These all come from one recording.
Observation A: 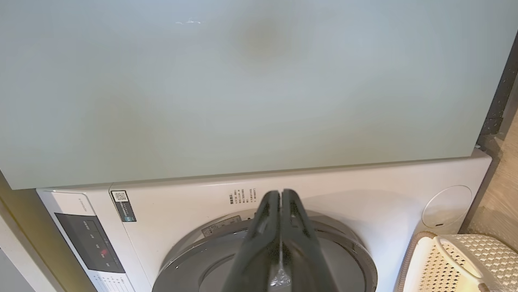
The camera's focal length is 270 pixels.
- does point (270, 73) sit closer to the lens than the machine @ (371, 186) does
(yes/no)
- yes
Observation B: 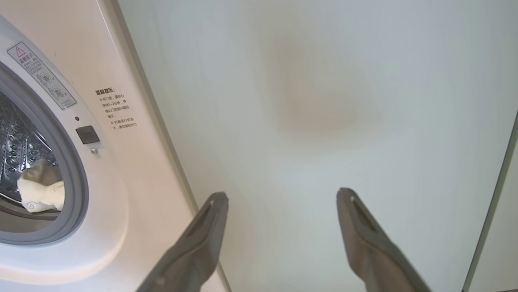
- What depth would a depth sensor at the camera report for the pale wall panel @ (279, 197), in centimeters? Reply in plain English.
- 35.7 cm or so.
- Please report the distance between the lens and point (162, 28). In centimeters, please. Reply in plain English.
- Roughly 27.3 cm.
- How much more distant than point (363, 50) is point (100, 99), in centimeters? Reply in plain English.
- The gap is 4.2 cm.
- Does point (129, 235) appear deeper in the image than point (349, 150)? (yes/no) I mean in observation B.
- yes
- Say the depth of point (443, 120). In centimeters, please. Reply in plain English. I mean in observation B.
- 29.5 cm from the camera.
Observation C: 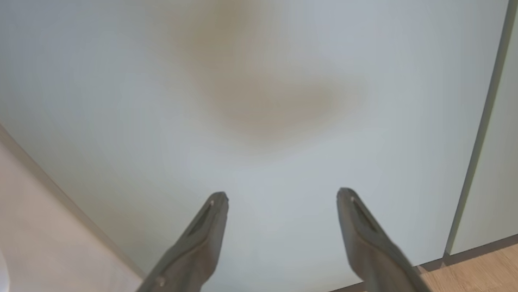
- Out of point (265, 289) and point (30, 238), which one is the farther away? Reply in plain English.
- I'd go with point (265, 289).
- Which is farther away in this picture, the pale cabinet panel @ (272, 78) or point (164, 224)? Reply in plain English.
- Point (164, 224) is the more distant one.
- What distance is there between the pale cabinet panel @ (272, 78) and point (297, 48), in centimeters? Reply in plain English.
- The distance is about 2.8 cm.
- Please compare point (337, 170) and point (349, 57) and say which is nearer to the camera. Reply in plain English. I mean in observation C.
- Point (349, 57) sits closer.
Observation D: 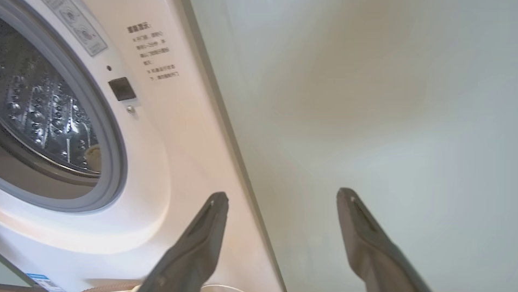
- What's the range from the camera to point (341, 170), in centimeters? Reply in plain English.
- Maybe 26.9 cm.
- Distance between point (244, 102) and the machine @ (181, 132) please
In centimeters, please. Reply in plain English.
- They're about 7.7 cm apart.
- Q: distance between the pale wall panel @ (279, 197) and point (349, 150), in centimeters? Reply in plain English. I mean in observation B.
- About 11.2 cm, straight-line.
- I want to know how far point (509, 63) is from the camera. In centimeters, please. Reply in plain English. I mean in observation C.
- 22.8 cm, roughly.
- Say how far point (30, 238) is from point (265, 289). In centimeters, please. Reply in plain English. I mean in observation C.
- They're about 28.4 cm apart.
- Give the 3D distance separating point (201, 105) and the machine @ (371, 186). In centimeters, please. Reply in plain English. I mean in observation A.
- I'd say 32.1 cm.
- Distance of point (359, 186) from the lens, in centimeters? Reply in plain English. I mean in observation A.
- Somewhere near 46.3 cm.
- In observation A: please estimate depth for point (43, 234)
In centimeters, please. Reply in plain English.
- Roughly 46.3 cm from the viewpoint.
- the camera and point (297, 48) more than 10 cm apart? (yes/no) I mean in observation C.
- yes
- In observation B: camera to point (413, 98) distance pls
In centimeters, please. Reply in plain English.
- Approximately 28.6 cm.
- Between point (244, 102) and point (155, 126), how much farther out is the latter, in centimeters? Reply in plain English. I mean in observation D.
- It's 5.5 cm deeper.
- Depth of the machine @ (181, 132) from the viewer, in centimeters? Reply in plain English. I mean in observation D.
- Around 28.3 cm.
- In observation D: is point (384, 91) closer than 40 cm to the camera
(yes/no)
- yes
